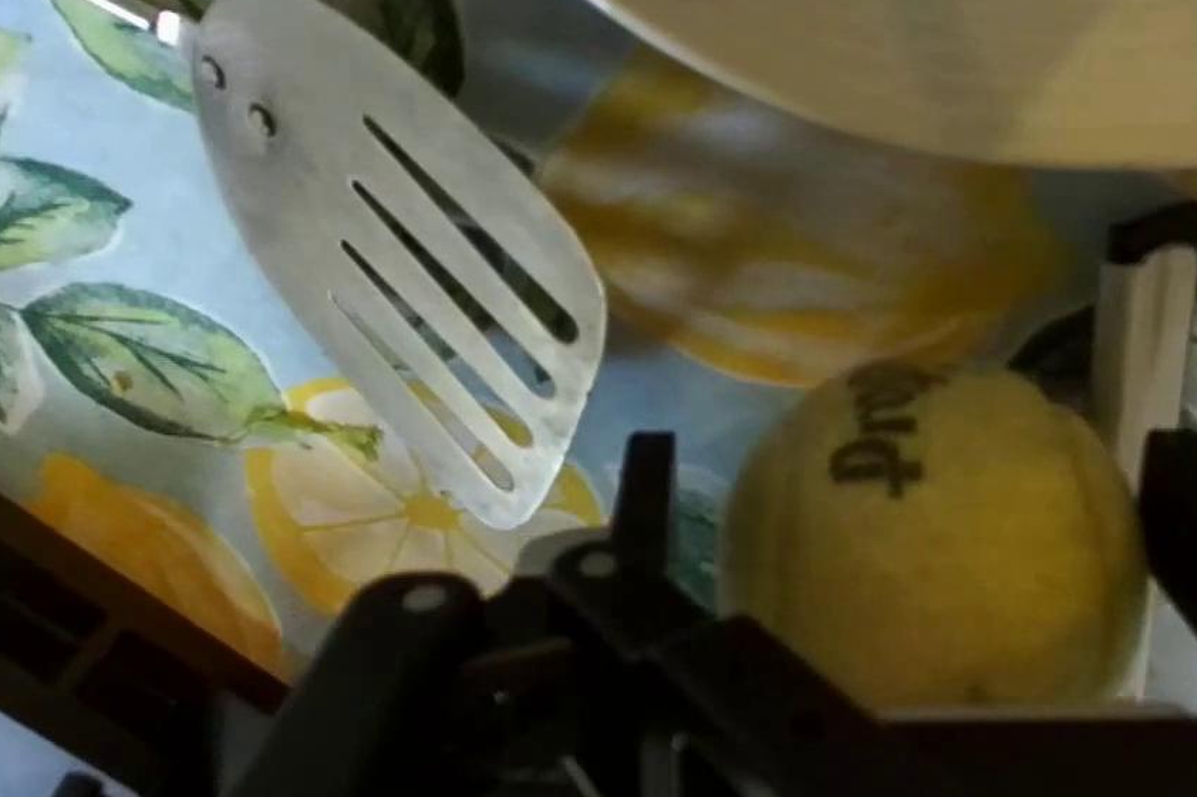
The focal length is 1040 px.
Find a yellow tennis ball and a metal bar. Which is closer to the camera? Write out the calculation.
Yellow tennis ball: at (943, 559), depth ~ 14.0 cm
Metal bar: at (1147, 351), depth ~ 17.3 cm
Comparison: 14.0 < 17.3
Answer: yellow tennis ball
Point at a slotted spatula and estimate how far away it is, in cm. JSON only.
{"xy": [279, 189], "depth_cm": 18.0}
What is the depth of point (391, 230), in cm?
17.2
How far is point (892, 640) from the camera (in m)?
0.14
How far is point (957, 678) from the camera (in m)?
0.14
